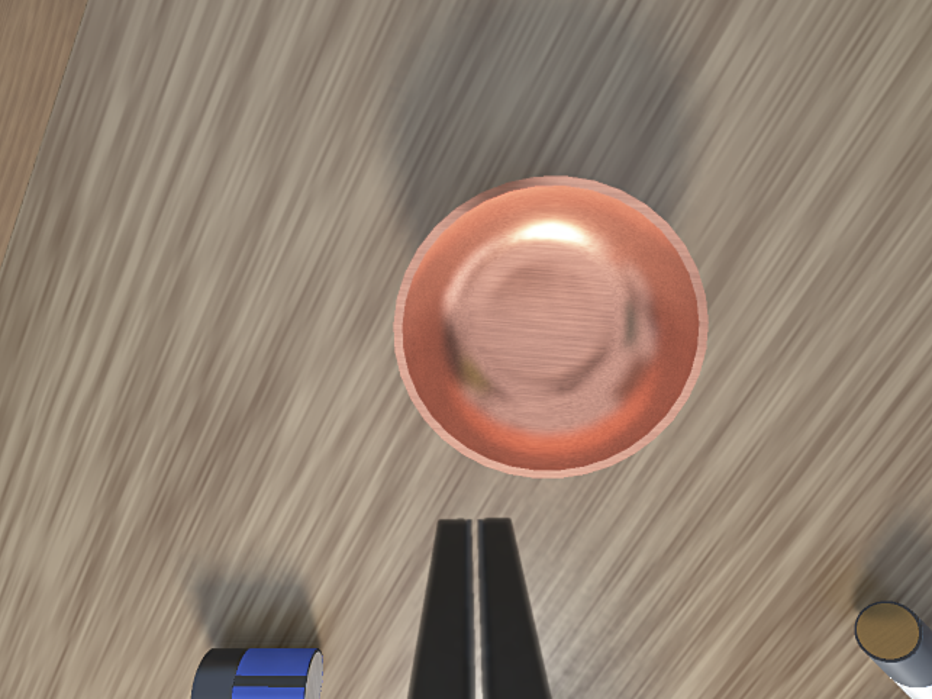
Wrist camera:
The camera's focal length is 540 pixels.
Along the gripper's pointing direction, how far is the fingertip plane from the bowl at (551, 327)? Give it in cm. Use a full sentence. The along-axis distance from the fingertips to the bowl works out to 13.2cm.
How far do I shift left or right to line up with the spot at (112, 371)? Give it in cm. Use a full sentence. Seen from the wrist camera, the spot at (112, 371) is offset from the fingertips by 15.0cm to the left.
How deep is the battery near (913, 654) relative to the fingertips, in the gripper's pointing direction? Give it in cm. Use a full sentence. To be level with the battery near (913, 654), the gripper must still advance 8.8cm.
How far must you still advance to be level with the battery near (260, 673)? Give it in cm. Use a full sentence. In the pointing direction, the distance still to close between the jaws and the battery near (260, 673) is 10.5cm.
